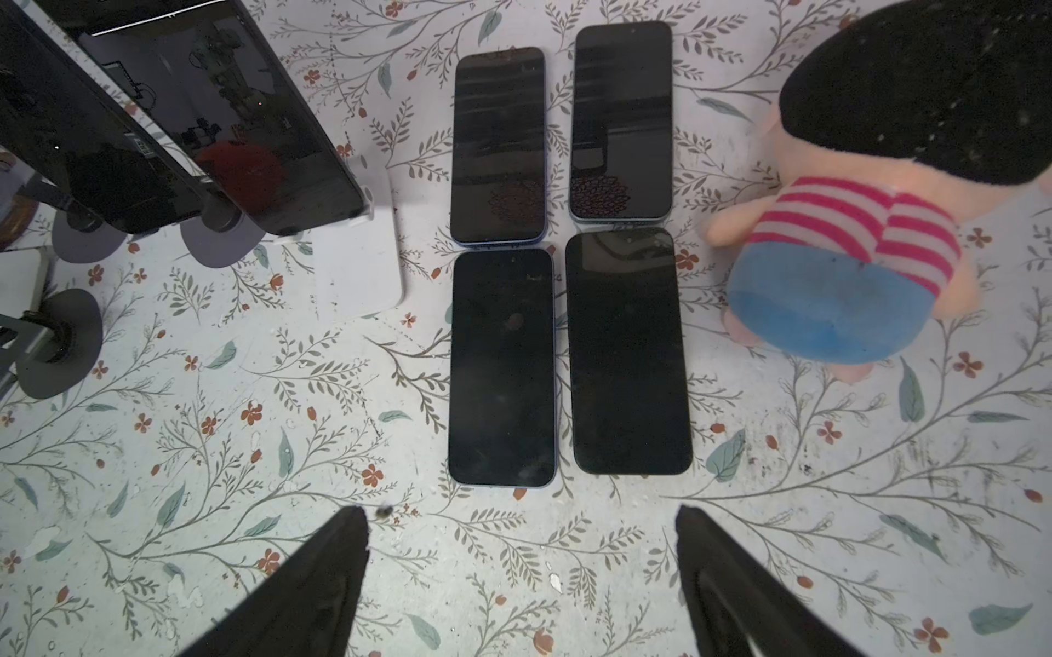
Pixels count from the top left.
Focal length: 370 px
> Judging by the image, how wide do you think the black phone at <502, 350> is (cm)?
~6.9 centimetres
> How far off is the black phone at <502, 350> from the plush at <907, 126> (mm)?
~226 millimetres
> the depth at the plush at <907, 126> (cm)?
~16.2 centimetres
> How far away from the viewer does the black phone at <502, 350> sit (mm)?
~247 millimetres
